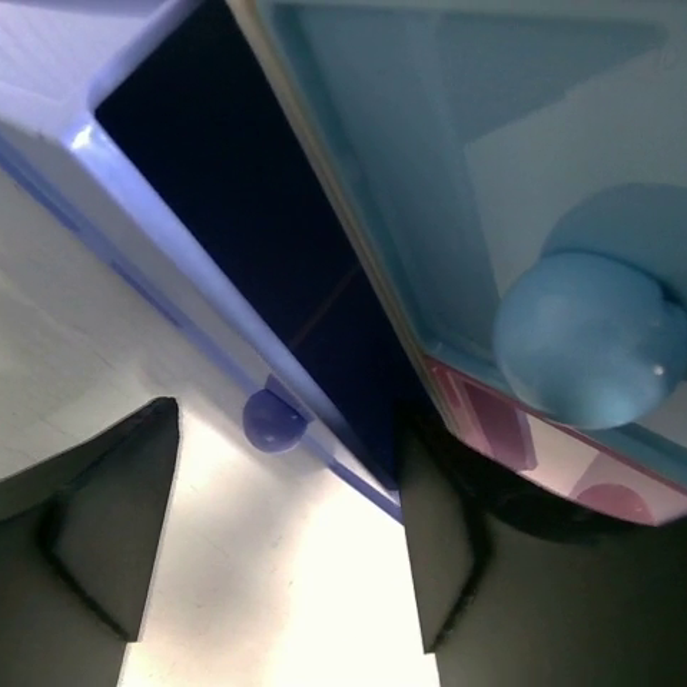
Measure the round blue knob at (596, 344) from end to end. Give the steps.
Real size: about 1.9 cm
Endpoints: (508, 293), (671, 388)
Size in the image = sqrt((671 - 508)^2 + (388 - 293)^2) = 189 px
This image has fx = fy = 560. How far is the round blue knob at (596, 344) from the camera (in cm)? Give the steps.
Depth = focal length * real size / size in the image = 560 * 1.9 / 189 = 5.6 cm
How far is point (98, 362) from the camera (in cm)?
16.0
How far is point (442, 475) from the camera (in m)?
0.092
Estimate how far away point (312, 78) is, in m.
0.063
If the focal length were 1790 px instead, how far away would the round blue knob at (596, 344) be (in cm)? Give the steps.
Depth = focal length * real size / size in the image = 1790 * 1.9 / 189 = 18.0 cm
